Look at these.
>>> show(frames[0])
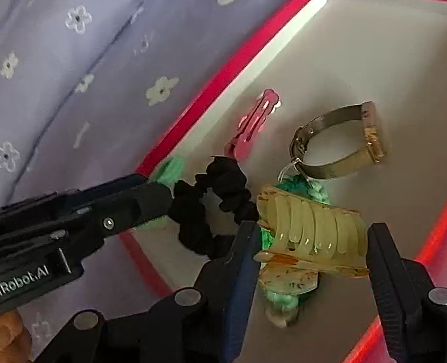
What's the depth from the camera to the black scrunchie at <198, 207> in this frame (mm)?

238 millimeters.

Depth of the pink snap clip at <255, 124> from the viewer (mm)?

254 millimeters.

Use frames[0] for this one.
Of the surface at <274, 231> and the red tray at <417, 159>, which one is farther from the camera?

The red tray at <417, 159>.

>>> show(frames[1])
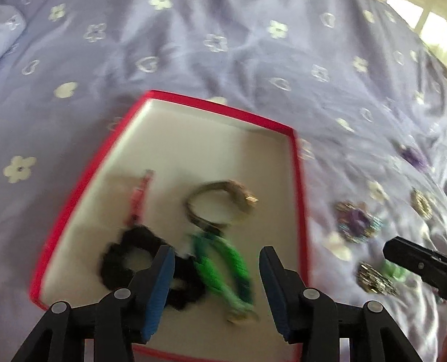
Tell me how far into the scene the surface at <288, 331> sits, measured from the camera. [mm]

60 millimeters.

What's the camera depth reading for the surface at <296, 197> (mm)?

236 millimeters.

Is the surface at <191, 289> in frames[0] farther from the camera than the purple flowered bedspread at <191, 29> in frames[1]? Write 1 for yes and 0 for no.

0

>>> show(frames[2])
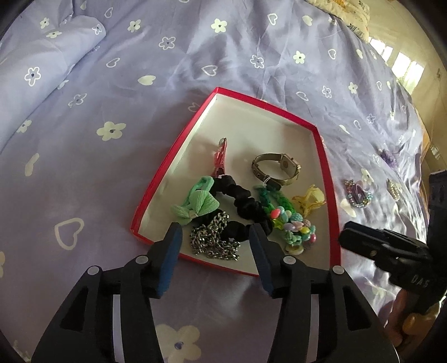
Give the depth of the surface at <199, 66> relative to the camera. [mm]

329 millimeters.

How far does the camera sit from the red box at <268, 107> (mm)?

293 millimeters.

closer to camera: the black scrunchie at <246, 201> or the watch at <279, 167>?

The black scrunchie.

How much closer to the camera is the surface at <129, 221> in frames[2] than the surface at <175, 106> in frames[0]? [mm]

197 millimeters.

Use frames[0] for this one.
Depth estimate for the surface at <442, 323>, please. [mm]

64 millimeters.

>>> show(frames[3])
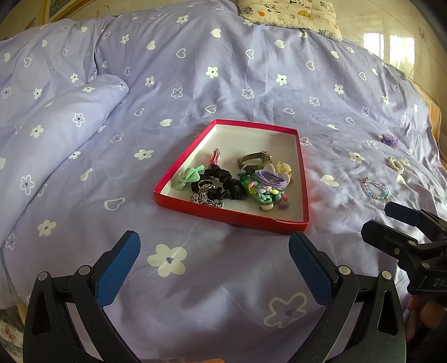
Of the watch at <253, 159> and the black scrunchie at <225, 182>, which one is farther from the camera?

The watch.

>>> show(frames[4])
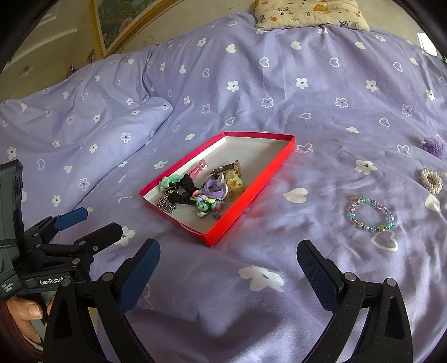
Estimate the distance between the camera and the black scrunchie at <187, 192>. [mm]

294 millimeters.

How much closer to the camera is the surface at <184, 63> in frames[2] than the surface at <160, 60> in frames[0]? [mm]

89 millimeters.

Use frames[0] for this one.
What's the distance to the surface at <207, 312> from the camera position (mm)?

83 millimeters.

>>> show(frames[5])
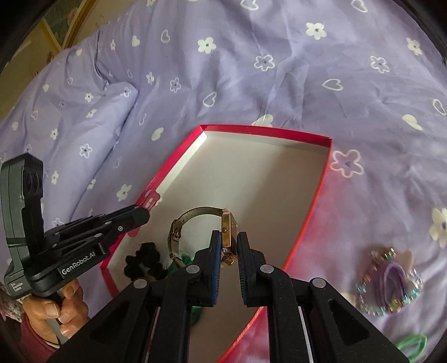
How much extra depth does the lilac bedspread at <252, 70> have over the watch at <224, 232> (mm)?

162 millimeters.

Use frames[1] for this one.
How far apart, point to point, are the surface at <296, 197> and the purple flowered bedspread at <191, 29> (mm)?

354 millimeters.

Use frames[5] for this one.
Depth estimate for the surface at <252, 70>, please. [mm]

281 millimeters.

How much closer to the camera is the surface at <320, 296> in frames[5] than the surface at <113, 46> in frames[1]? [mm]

264 millimeters.

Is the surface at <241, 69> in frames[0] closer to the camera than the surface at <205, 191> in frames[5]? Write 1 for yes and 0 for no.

0

